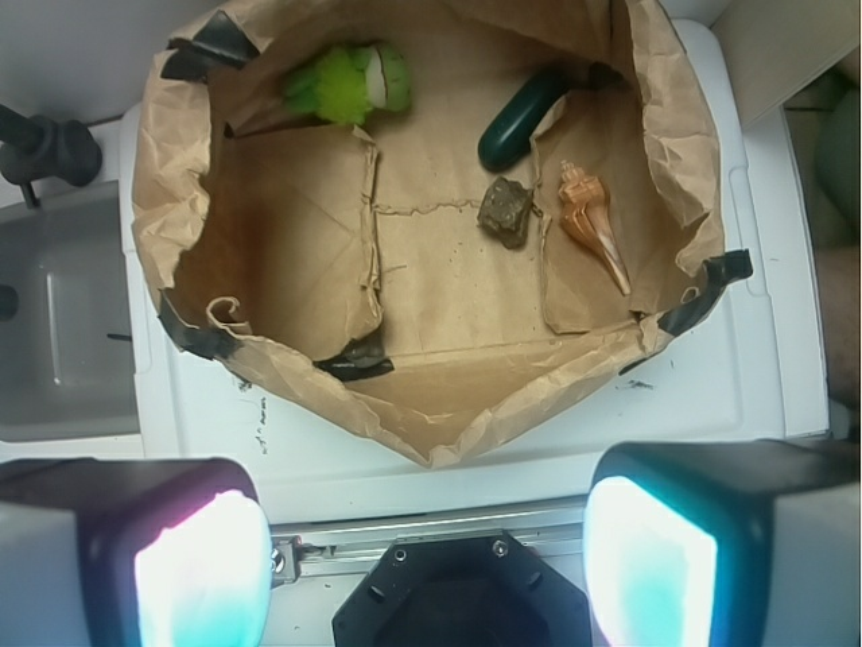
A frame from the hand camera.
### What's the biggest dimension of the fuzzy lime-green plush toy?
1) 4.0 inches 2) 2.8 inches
2

